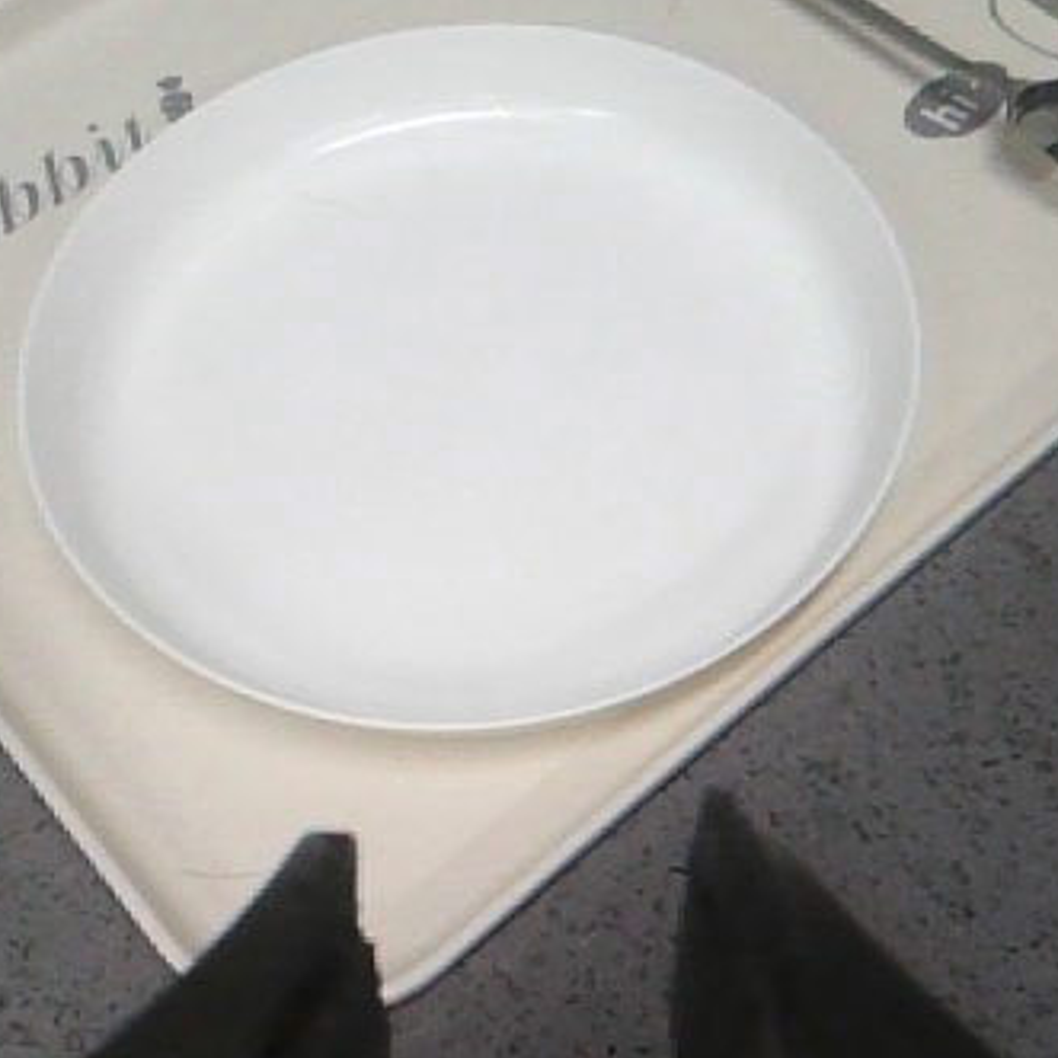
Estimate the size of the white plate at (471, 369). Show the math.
Physical span ≈ 18.2 cm
Edges: (23, 377), (915, 377)
Span in pixels = 915 - 23 = 892 px
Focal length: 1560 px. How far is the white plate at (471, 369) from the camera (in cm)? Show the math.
Depth = focal length * physical span / span in pixels = 1560 * 18.2 / 892 = 31.8 cm
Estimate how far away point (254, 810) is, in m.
0.29
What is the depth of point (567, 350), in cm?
34.2
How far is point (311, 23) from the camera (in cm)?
40.4
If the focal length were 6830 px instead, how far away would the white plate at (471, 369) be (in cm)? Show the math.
Depth = focal length * physical span / span in pixels = 6830 * 18.2 / 892 = 139.4 cm
